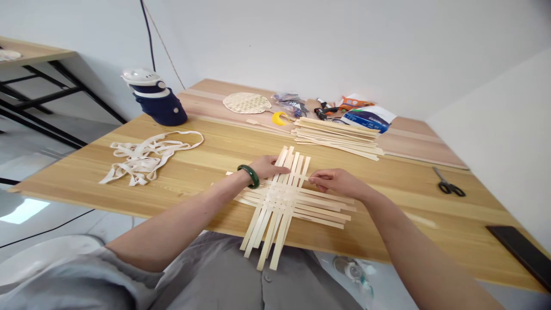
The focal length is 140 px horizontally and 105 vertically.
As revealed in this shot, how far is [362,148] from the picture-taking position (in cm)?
50.4

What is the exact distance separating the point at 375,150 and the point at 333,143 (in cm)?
16.3

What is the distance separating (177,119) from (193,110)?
12.8cm

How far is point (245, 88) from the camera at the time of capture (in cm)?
67.6

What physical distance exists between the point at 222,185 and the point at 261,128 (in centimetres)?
33.6

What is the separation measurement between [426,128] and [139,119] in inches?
51.54

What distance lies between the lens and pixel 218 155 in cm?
39.1

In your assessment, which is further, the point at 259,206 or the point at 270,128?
the point at 270,128

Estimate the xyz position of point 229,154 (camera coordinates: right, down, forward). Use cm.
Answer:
(-13.1, -0.4, 39.7)

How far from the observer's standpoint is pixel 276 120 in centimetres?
54.9

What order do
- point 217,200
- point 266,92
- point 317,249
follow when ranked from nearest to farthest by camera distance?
point 217,200, point 317,249, point 266,92

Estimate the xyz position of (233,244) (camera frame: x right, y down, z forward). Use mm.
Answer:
(-84, 243, 282)

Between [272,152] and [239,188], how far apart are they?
0.208m

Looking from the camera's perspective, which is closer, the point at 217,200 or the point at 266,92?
the point at 217,200

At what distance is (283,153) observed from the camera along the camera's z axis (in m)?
0.342

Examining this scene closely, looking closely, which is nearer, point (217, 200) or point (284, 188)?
point (217, 200)

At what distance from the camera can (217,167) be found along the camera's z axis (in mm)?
364

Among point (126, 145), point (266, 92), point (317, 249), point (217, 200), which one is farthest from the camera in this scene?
point (266, 92)

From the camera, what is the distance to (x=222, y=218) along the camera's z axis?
0.942 feet

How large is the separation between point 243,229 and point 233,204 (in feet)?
0.227

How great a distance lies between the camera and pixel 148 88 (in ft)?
1.142

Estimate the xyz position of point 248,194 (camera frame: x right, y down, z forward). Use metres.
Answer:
(-0.056, 0.116, 0.304)

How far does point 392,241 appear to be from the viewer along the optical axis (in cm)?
21.3
